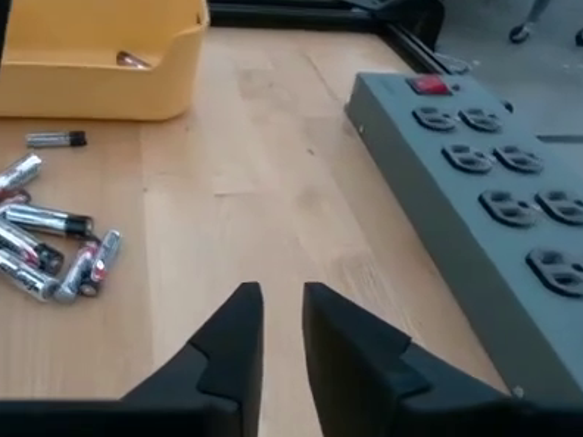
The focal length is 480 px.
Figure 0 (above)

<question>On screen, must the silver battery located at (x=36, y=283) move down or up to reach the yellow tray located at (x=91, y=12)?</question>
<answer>Up.</answer>
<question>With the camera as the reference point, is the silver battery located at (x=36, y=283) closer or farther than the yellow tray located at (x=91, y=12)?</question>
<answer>Closer.</answer>
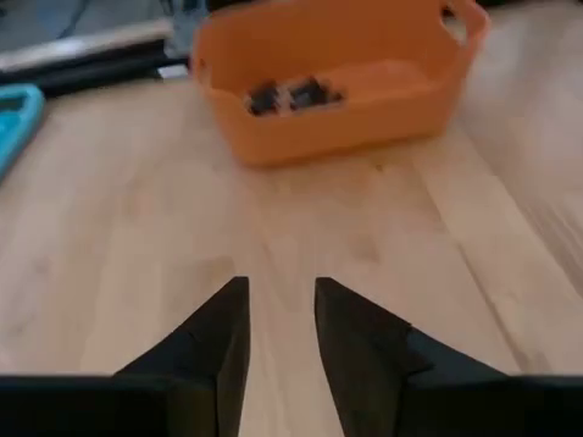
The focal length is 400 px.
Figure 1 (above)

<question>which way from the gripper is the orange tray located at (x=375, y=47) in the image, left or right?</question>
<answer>Right.</answer>
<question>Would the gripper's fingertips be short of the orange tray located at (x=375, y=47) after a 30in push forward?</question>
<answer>No.</answer>
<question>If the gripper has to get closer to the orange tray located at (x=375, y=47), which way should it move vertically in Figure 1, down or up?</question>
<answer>Up.</answer>
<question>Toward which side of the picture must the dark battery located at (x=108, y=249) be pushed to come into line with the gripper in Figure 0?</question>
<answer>Right.</answer>
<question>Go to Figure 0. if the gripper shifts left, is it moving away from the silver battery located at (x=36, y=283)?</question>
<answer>No.</answer>
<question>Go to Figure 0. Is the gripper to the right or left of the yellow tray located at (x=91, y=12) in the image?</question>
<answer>Right.</answer>
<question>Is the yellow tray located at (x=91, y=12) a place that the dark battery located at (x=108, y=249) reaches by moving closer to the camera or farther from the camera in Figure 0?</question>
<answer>Farther.</answer>
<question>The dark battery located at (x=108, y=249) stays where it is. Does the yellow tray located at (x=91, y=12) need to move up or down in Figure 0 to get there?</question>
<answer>Down.</answer>
